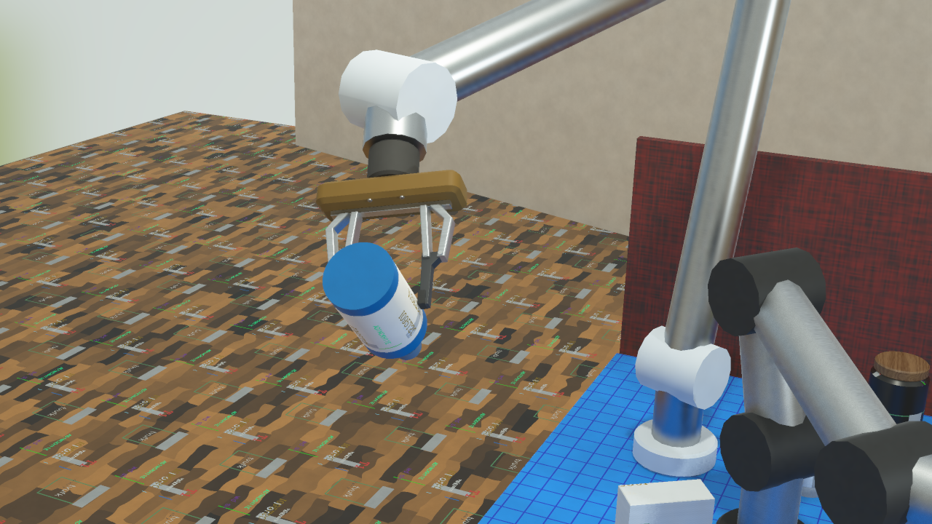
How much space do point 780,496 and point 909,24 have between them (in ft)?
10.591

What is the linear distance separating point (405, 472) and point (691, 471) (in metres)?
1.677

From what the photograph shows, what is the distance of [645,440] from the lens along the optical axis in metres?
1.591

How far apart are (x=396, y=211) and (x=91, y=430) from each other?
2.415 meters

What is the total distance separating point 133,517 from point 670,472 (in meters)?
1.775

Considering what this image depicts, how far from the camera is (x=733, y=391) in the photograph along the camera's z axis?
71.77 inches

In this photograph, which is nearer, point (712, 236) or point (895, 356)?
point (712, 236)

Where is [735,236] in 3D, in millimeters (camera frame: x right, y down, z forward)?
(352, -34, 1513)

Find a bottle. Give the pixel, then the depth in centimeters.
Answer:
(376, 300), 104.7 centimeters

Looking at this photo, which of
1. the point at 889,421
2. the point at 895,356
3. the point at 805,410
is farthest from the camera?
the point at 895,356

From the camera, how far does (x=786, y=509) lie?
52.75 inches

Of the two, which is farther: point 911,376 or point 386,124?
point 911,376

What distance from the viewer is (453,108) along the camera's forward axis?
125.2 centimetres

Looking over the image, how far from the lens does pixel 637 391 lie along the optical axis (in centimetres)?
181.5

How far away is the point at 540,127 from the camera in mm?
5314

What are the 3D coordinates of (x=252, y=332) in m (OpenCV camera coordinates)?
(-0.740, 0.243, 4.012)

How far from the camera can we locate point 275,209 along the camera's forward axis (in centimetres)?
534.3

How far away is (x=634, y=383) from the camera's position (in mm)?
1840
